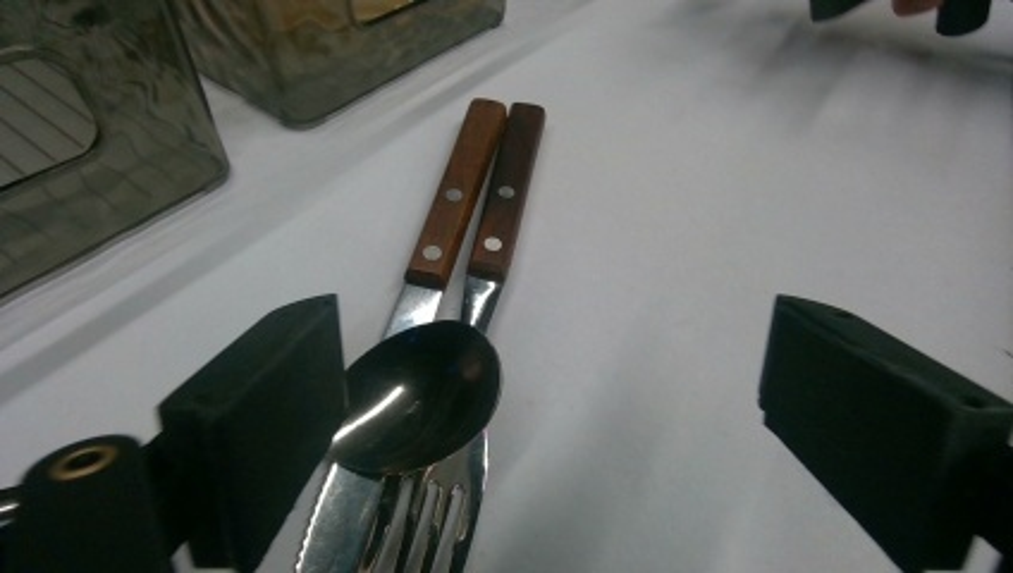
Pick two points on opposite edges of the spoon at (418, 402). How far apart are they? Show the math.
True span ≈ 3.8 cm
Edge pixels: (404, 472), (436, 322)
Span in the image = √((436 - 404)² + (472 - 322)²) = 153 px
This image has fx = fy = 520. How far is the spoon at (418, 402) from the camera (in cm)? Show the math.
Depth = focal length · true span / span in the image = 520 · 3.8 / 153 = 12.9 cm
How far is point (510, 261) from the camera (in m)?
0.17
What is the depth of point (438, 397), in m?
0.13
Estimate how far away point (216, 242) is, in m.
0.17
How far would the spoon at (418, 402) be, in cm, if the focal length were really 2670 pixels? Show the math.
Depth = focal length · true span / span in the image = 2670 · 3.8 / 153 = 66.3 cm
